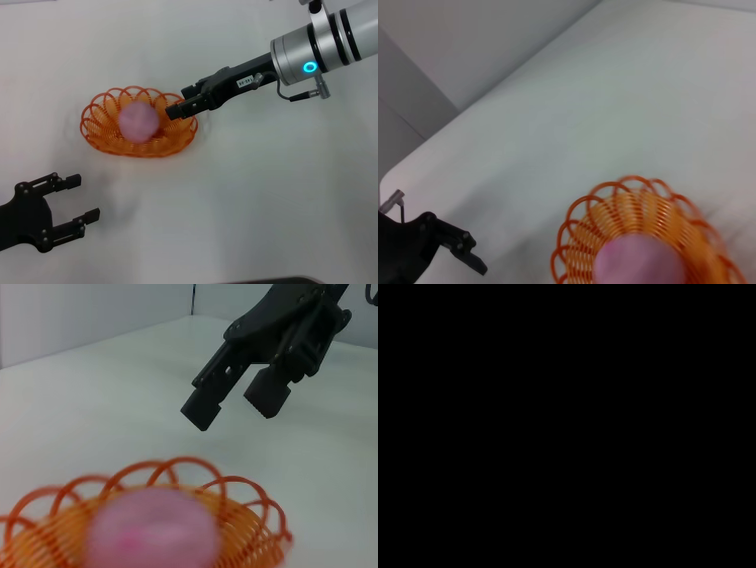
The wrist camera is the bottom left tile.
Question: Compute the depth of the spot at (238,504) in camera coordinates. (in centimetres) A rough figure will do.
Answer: 33

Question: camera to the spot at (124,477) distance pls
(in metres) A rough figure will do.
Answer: 0.41

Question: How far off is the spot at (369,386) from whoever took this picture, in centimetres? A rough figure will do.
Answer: 62

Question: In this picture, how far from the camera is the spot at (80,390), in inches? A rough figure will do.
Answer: 22

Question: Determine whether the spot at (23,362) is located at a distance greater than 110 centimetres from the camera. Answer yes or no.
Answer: No.

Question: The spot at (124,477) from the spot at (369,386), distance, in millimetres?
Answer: 322

